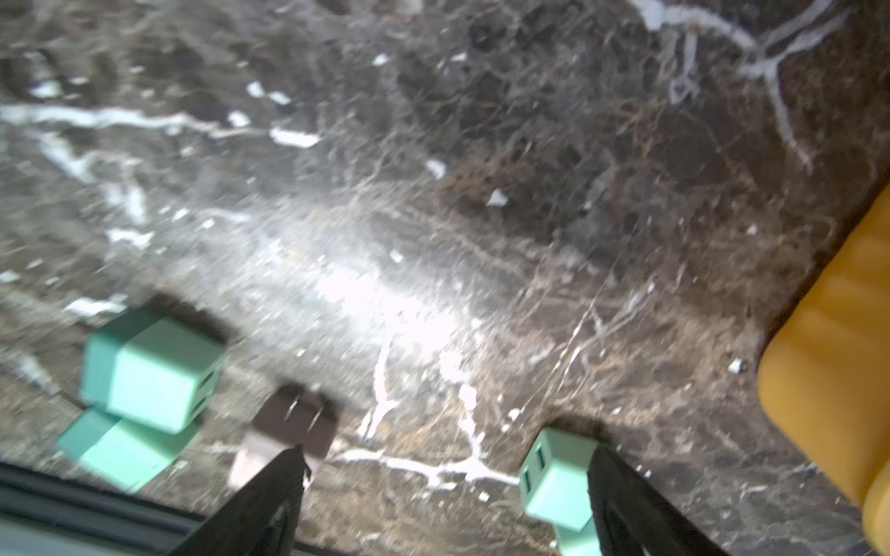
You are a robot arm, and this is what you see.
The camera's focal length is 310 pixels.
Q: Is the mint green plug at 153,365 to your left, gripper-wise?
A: Yes.
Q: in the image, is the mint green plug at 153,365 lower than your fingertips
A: No.
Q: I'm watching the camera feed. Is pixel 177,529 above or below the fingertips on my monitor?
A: Below.
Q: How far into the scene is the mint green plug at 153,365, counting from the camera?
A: Around 13.6 cm.
